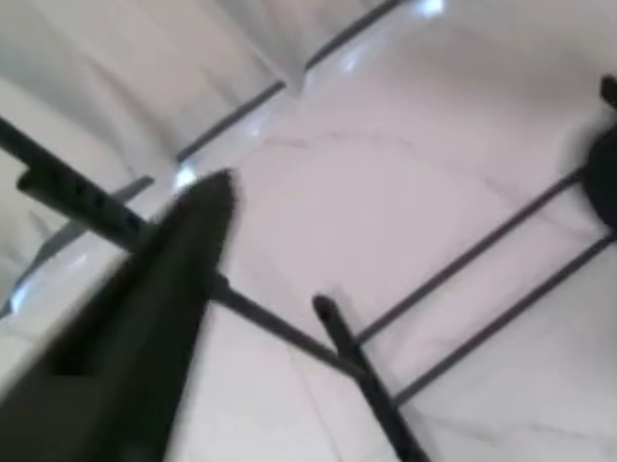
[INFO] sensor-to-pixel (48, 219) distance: 1.66m
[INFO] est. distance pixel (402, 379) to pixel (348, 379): 0.11m
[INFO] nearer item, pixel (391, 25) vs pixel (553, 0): pixel (553, 0)
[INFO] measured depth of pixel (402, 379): 1.12m
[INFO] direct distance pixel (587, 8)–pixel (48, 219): 1.40m
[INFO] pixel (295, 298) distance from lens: 1.31m
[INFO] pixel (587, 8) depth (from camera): 1.28m
